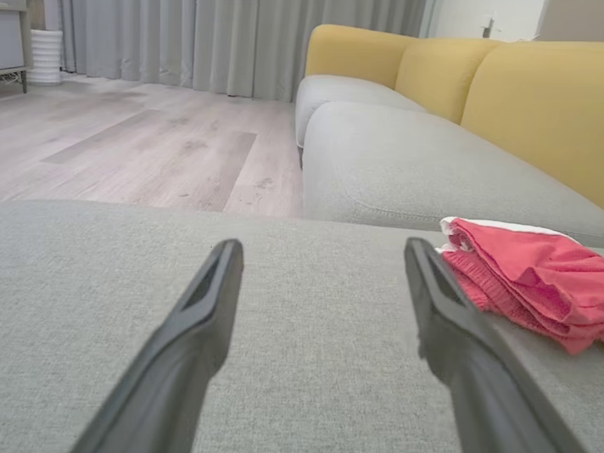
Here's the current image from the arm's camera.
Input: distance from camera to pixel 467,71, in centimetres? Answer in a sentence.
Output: Pixel 467,71 lies at roughly 166.7 centimetres from the camera.
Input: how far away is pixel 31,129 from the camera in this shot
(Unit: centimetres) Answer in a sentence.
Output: The estimated depth of pixel 31,129 from the camera is 195.6 centimetres.
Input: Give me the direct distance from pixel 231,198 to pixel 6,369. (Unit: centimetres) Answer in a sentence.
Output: Pixel 231,198 and pixel 6,369 sit about 126.0 centimetres from each other.
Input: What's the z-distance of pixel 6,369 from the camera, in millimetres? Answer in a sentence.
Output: The distance between the lens and pixel 6,369 is 235 millimetres.
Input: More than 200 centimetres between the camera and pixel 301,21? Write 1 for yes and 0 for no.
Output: 1
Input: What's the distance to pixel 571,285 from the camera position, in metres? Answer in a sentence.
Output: The range from the camera to pixel 571,285 is 0.286 metres.
